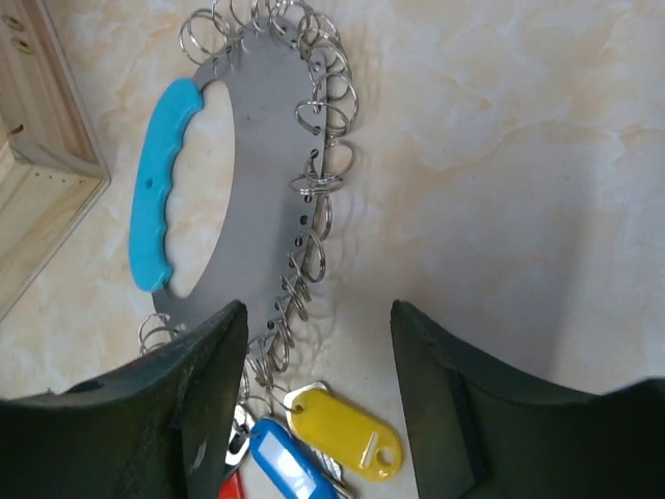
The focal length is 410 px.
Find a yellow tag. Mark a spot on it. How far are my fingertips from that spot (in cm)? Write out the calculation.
Where the fingertips would meet: pixel (322, 308), depth ≈ 14.9 cm
Yellow tag: pixel (328, 425), depth ≈ 16.1 cm
Forward = object depth - fingertip depth = 16.1 - 14.9 = 1.2 cm
Right of the fingertips ≈ 0.2 cm
Down from the fingertips ≈ 4.8 cm
Total distance = √(forward² + right² + down²) = √(1.2² + 0.2² + 4.8²) = 5.0 cm
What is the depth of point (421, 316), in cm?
12.4
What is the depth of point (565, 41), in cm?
13.0
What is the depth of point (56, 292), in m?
0.28
